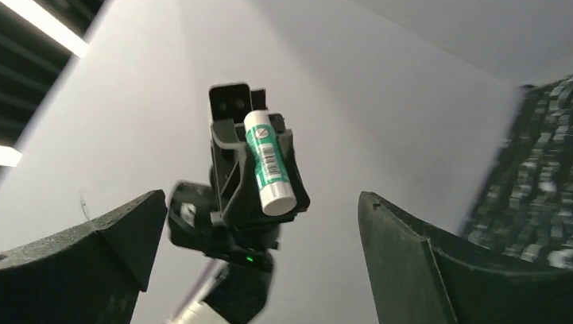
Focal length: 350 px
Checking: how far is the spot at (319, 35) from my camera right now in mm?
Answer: 798
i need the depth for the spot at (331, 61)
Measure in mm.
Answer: 795
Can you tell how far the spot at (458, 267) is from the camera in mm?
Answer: 70
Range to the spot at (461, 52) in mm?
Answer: 781
